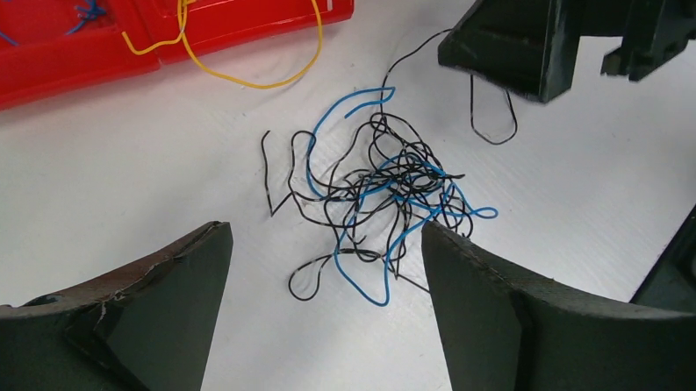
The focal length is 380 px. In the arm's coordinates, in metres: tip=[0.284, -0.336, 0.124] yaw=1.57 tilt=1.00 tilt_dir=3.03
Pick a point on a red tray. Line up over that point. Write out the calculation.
Red tray: at (4, 74)
Spot straight below the gripper: (299, 232)
Gap right in the picture ≈ -0.158 m
Gap up in the picture ≈ 0.080 m
Picture right, in the arm's axes = (cos(yaw), sin(yaw)) = (cos(1.57), sin(1.57)) = (0.001, 1.000)
Picture up, in the arm's axes = (-sin(yaw), cos(yaw)) = (-1.000, 0.001)
Move = gap right · picture right + gap up · picture up = -0.158 · (0.001, 1.000) + 0.080 · (-1.000, 0.001) = (-0.080, -0.158) m
Goal = tip + move = (0.284, -0.336) + (-0.080, -0.158) = (0.204, -0.494) m
Length of the move = √((-0.080)² + (-0.158)²) = 0.177 m
Lined up already (within 0.02 m)? 0.177 ≥ 0.02, so no
